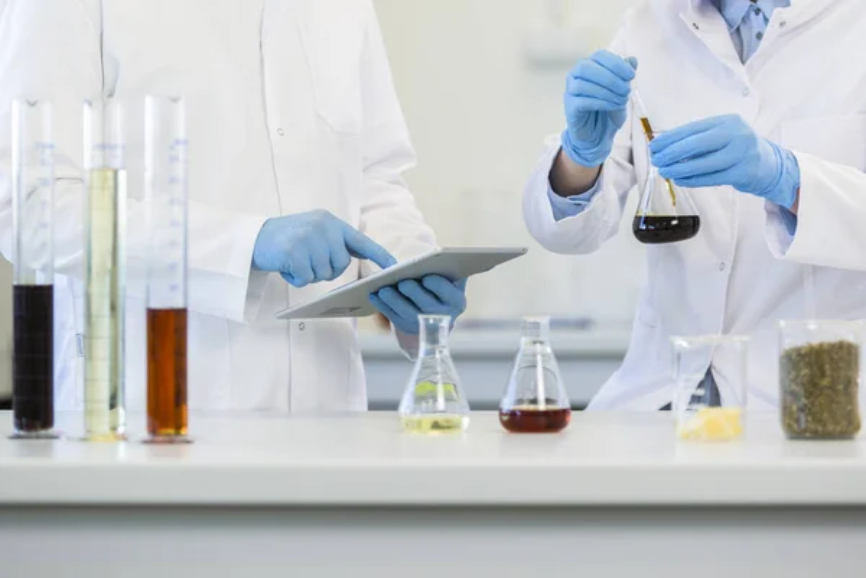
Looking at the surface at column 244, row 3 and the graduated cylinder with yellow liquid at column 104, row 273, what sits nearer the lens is the graduated cylinder with yellow liquid at column 104, row 273.
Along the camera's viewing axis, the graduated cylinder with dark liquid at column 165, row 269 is 1.37 m out.
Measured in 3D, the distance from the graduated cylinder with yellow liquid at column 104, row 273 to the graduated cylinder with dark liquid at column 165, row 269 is 0.05 m.
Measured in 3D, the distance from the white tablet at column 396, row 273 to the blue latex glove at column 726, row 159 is 0.39 m.
